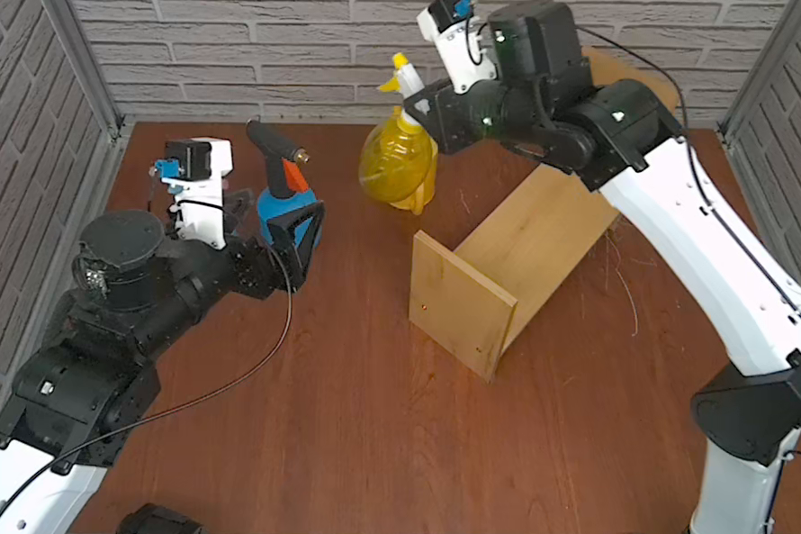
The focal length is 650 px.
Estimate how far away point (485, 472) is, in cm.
84.2
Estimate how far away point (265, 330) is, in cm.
96.2
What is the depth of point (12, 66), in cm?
94.8
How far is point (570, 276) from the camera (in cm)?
94.7
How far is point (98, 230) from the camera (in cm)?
46.2
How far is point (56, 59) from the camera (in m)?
1.08
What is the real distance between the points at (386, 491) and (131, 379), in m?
0.47
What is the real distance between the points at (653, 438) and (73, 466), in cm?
73.0
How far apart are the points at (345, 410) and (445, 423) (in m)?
0.14
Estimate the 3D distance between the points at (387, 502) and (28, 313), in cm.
62.2
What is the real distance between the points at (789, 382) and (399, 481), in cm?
52.7
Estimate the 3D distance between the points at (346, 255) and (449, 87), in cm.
47.9
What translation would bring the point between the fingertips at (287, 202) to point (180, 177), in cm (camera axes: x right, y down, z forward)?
-6.8, -2.2, -11.8
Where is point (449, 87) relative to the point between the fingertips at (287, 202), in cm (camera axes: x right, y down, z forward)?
15.8, -11.0, -1.8
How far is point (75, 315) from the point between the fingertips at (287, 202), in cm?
22.9
